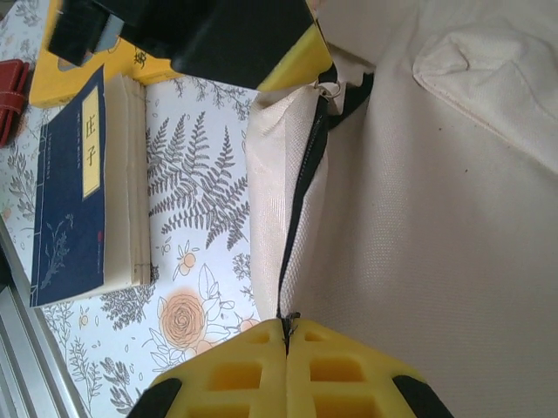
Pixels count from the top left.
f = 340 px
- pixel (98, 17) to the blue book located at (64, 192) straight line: 254 millimetres
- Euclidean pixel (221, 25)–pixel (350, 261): 115 millimetres
